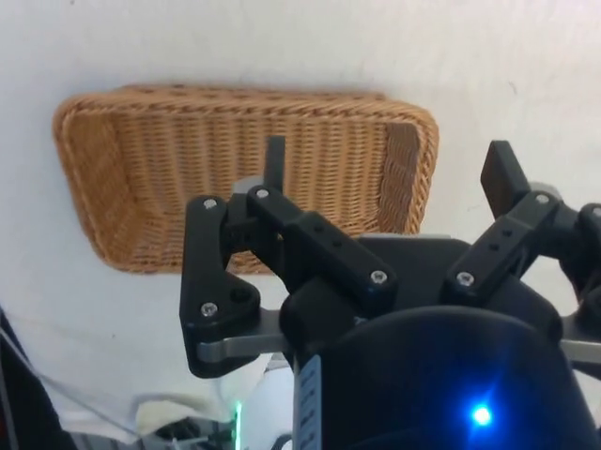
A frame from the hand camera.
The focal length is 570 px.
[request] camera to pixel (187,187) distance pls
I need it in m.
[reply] Approximately 0.530 meters.
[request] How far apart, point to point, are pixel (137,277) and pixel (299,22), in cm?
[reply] The distance is about 33.5 centimeters.
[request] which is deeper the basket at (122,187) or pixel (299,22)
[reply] The basket at (122,187).
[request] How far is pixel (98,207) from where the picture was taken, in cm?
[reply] Around 49.7 centimeters.
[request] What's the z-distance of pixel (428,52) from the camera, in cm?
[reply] Approximately 46.2 centimeters.
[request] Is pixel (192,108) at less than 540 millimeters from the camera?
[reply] yes
